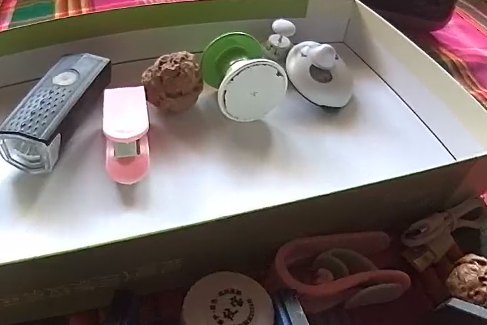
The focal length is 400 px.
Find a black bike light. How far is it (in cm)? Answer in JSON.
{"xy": [50, 109], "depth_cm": 15.4}
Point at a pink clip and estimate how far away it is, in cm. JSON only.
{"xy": [127, 134], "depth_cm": 14.2}
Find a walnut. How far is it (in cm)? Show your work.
Position in the image: (171, 81)
Edge pixels: (164, 55), (182, 111)
Size in pixels = √((182 - 164)² + (111 - 55)²) = 59 px
Real size ≈ 2.7 cm
Distance = focal length × real size / size in pixels = 400 × 2.7 / 59 = 18.3 cm
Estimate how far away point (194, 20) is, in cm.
21.0
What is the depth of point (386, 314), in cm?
12.9
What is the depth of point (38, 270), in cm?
10.2
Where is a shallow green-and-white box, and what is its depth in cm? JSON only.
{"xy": [191, 236], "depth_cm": 11.0}
